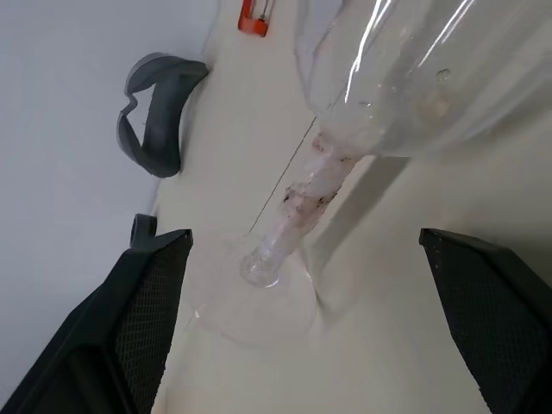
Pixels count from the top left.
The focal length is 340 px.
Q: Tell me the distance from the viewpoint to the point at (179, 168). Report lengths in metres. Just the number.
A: 0.528
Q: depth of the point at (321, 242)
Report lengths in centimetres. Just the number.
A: 17.0
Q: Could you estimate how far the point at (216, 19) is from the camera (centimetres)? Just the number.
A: 50.3
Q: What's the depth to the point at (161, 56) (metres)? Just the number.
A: 0.438
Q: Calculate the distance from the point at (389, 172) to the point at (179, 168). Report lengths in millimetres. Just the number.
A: 440
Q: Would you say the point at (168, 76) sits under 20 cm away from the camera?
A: no
